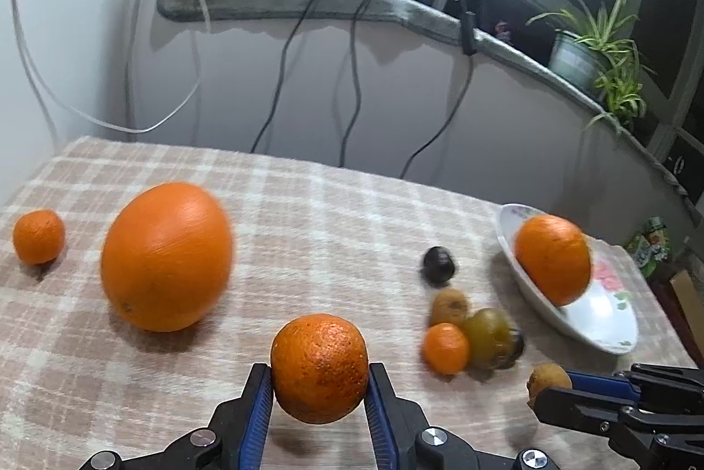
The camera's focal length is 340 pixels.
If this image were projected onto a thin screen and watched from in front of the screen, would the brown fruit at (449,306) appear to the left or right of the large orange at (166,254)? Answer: Right
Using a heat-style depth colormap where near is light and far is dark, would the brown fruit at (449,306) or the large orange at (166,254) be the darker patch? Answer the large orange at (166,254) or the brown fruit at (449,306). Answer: The brown fruit
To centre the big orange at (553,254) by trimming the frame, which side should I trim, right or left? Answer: Left
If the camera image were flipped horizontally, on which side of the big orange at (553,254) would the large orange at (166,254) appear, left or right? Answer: Right
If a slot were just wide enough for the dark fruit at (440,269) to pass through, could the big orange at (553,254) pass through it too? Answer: No
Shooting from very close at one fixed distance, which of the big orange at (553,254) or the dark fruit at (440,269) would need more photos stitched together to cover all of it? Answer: The big orange
